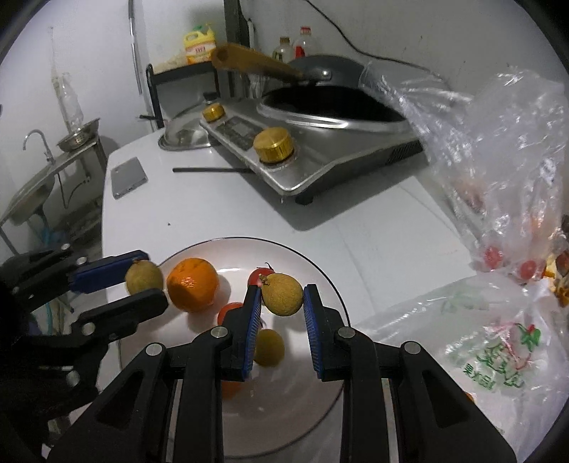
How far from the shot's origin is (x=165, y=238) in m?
0.246

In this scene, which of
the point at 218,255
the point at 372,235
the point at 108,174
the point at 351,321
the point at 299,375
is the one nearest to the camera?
the point at 299,375

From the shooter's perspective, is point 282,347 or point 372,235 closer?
point 282,347

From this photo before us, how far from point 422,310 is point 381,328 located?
1.39 inches

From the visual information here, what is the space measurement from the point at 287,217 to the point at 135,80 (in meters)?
1.376

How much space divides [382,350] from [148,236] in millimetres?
282

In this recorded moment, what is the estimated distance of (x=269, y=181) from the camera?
21.0cm

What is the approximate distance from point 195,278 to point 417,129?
1.104 ft

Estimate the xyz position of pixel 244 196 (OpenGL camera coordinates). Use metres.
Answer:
(-0.050, 0.051, -0.295)

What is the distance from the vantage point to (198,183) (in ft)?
1.075

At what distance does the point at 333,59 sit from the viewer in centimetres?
33.0

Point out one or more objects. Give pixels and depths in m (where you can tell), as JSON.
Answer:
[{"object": "printed plastic bag", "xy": [490, 342]}, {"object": "plate", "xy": [320, 274], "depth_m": 0.167}, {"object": "red tomato", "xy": [256, 276]}, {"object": "small greenish fruit", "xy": [269, 347], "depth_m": 0.130}]

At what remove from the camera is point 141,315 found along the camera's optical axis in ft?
0.308

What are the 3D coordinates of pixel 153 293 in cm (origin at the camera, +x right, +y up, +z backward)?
(-6.8, -3.2, -9.9)

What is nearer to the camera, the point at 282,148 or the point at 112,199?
the point at 282,148

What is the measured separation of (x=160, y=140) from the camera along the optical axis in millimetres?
497

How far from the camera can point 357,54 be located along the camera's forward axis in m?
0.444

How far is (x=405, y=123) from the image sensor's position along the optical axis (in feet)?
0.847
